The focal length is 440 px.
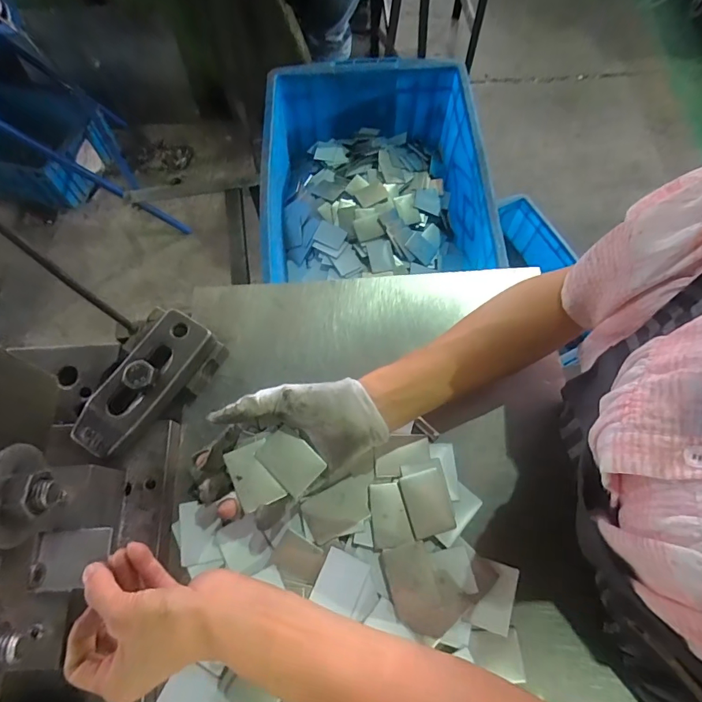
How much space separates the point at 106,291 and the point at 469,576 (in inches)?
54.28

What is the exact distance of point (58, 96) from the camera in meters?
1.370

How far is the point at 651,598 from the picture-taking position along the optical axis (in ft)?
0.670

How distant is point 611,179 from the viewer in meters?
1.418

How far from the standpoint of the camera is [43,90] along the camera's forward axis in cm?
134.4

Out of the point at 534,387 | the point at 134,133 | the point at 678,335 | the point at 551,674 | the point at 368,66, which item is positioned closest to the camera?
the point at 678,335

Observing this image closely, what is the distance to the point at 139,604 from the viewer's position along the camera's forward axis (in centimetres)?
24.3

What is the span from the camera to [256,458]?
1.114 ft

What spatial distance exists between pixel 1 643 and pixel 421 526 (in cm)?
26.7

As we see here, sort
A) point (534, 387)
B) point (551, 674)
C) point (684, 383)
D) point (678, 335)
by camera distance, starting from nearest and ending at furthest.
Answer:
1. point (684, 383)
2. point (678, 335)
3. point (551, 674)
4. point (534, 387)

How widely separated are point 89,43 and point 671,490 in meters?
1.796

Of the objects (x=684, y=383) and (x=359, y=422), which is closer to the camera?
(x=684, y=383)

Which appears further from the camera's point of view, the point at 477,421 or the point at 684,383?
the point at 477,421

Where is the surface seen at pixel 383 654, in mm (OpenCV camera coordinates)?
(17, 162, 233)

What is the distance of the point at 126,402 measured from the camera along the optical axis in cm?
35.6

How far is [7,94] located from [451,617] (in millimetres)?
1815

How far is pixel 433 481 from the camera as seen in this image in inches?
14.20

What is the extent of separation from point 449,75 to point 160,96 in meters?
1.189

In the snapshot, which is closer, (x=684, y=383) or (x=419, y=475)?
(x=684, y=383)

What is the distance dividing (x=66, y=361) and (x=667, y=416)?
0.468m

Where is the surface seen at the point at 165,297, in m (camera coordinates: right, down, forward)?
(-0.567, -0.164, 1.336)

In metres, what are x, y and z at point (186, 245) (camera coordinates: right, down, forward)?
(-0.528, -0.339, 1.401)

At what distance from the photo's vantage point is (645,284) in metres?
0.264
